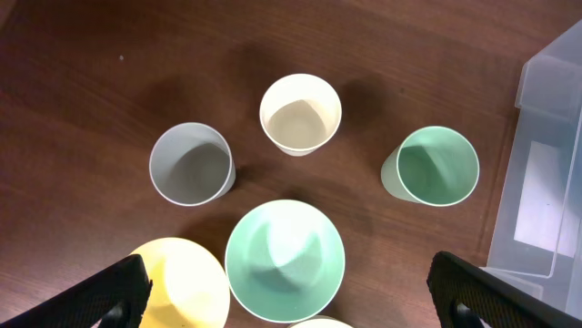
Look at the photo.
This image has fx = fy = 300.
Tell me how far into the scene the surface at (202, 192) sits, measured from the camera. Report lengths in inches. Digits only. 13.7
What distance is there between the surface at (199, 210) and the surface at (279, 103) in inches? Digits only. 6.2
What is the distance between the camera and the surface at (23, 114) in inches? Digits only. 14.5
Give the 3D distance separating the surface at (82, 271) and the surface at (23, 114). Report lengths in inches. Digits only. 8.4
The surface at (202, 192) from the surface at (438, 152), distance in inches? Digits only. 10.7
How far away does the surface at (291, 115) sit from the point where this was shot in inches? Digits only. 14.4
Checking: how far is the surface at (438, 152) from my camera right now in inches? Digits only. 12.6
